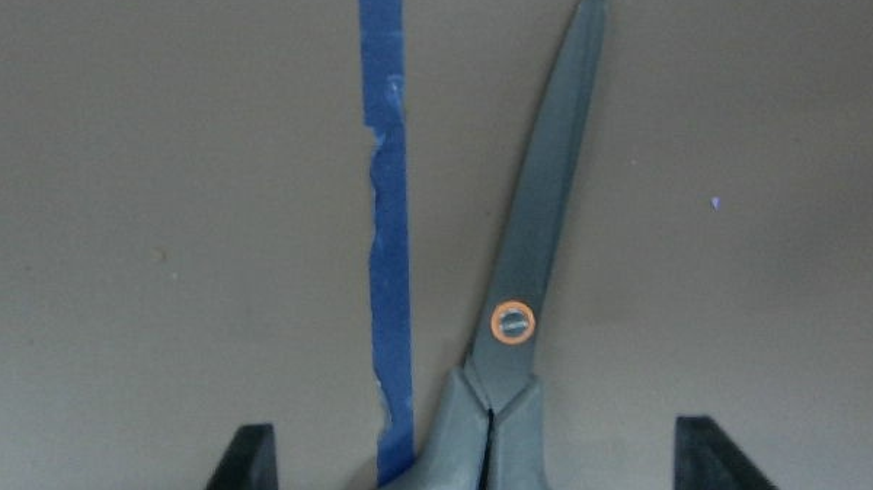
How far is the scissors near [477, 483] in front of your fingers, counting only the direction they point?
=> 8 mm
